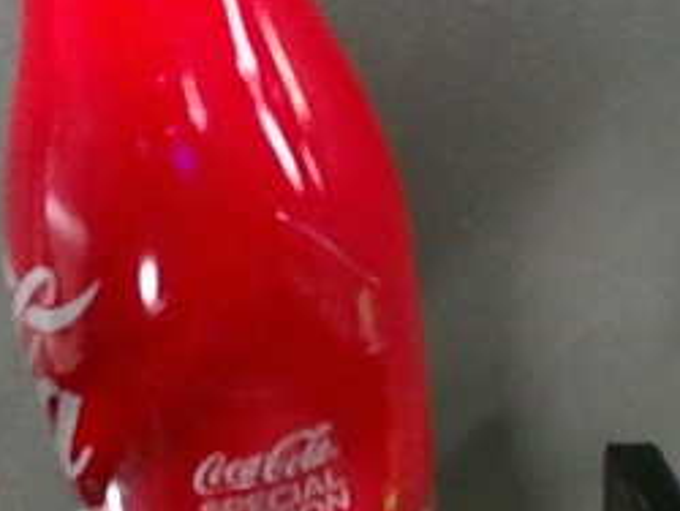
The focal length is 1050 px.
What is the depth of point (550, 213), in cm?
16.9
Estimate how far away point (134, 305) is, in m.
0.114
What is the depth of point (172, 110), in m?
0.112
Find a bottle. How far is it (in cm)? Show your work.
Pixel: (205, 240)
Edges: (6, 193), (383, 146)
Size in pixels = √((383 − 6)² + (193 − 146)²) = 380 px
Actual size ≈ 4.5 cm
Distance from the camera = focal length × actual size / size in pixels = 1050 × 4.5 / 380 = 12.4 cm
